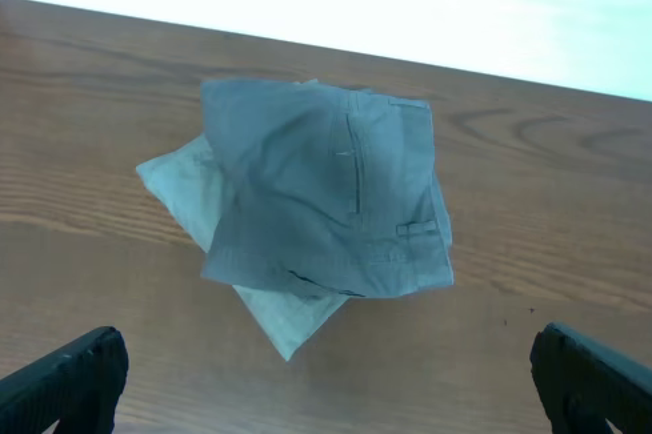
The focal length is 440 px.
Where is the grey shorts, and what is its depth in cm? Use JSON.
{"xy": [335, 221], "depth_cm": 43.9}
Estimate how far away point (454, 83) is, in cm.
66.6
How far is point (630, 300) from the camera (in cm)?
52.8
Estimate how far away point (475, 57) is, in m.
0.657
